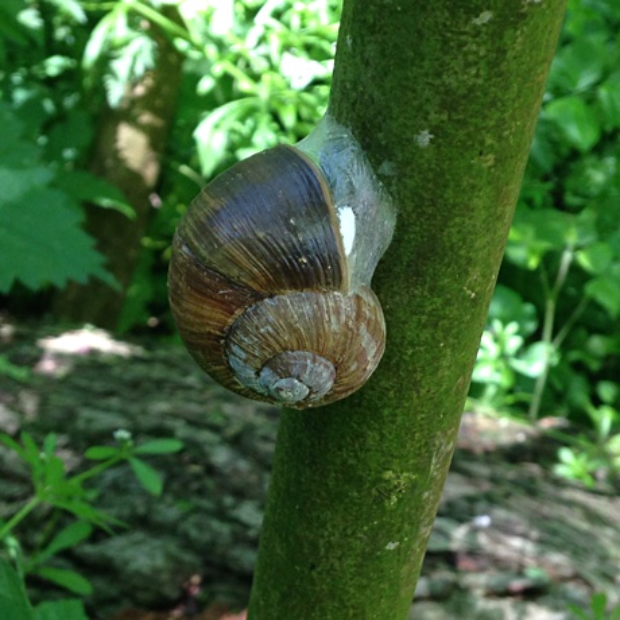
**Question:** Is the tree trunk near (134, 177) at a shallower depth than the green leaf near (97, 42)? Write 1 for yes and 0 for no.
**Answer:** 0

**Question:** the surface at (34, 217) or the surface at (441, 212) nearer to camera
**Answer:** the surface at (441, 212)

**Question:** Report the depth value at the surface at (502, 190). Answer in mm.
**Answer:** 317 millimeters

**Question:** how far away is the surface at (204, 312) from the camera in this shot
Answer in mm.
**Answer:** 322 millimeters

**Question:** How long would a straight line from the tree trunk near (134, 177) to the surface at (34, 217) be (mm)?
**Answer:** 192 millimeters

